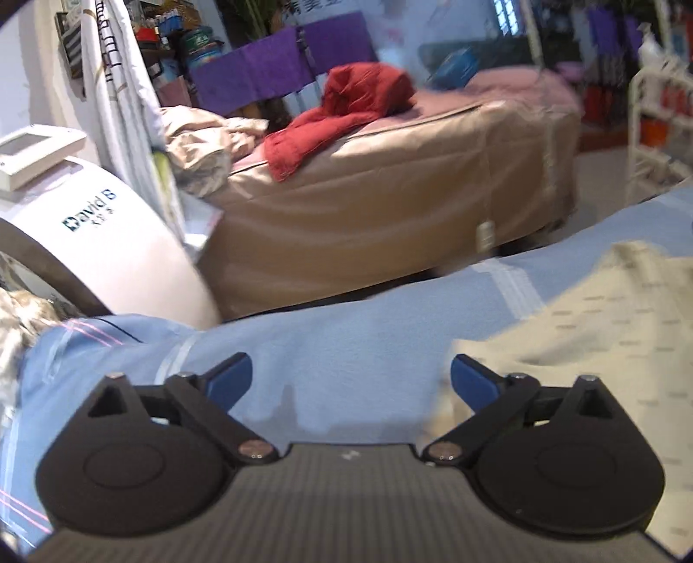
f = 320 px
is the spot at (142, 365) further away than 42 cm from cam no
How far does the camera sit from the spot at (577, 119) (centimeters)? Around 73.0 cm.
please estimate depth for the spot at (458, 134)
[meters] About 0.728 m from the camera.
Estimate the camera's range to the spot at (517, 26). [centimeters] Around 244.7 cm.
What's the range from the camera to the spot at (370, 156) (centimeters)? Estimated at 75.5 cm.
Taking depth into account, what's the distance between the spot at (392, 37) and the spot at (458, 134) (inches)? Looks like 106.2 in.
